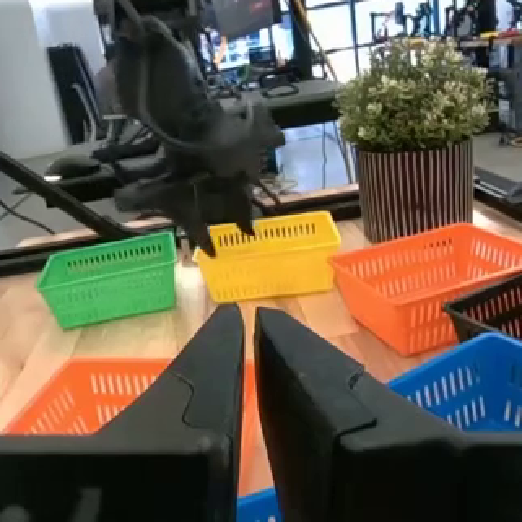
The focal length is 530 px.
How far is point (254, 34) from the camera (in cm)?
106.9
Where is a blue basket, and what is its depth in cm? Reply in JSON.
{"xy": [496, 386], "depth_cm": 32.2}
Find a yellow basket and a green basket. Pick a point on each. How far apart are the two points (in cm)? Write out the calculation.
Yellow basket: at (269, 264), depth ≈ 53.8 cm
Green basket: at (106, 280), depth ≈ 54.5 cm
Difference across the image ≈ 16.7 cm
Depth difference = 54.5 - 53.8 = 0.7 cm
Straight-line distance = √(difference across the image² + depth difference²) = √(16.7² + 0.7²) = 16.7 cm
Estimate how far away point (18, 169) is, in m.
0.732
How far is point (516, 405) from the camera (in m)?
0.316
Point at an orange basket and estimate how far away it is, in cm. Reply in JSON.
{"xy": [407, 275], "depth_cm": 49.7}
